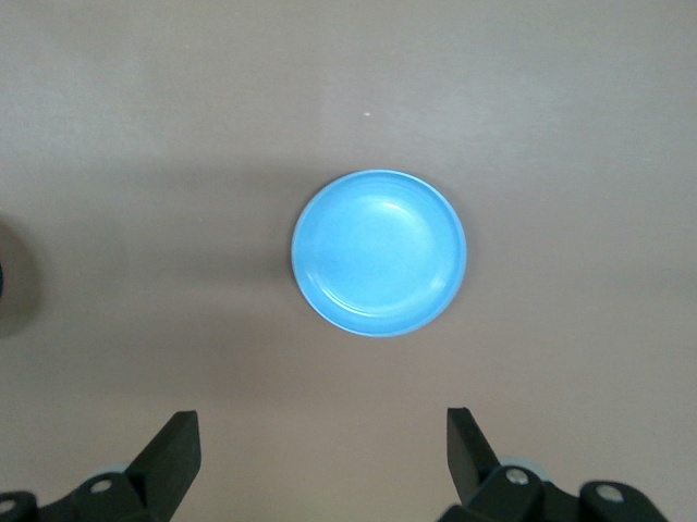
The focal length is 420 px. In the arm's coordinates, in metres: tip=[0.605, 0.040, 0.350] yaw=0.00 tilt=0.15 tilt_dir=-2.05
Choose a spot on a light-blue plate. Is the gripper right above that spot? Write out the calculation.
Light-blue plate: pixel (378, 250)
Going straight down, the gripper lands at: (359, 241)
Error right in the picture: about 0.022 m
Error up in the picture: about -0.010 m
Picture right, in the arm's axes = (cos(yaw), sin(yaw)) = (cos(0.00), sin(0.00)) = (1.000, 0.000)
Picture up, in the arm's axes = (-sin(yaw), cos(yaw)) = (0.000, 1.000)
Move = error right * picture right + error up * picture up = 0.022 * (1.000, 0.000) + (-0.010) * (0.000, 1.000) = (0.022, -0.010) m
Target = tip + move = (0.605, 0.040) + (0.022, -0.010) = (0.627, 0.030) m
Distance to move = sqrt(0.022^2 + (-0.010)^2) = 0.024 m
Lined up (within 0.02 m)? 0.024 >= 0.02, so no
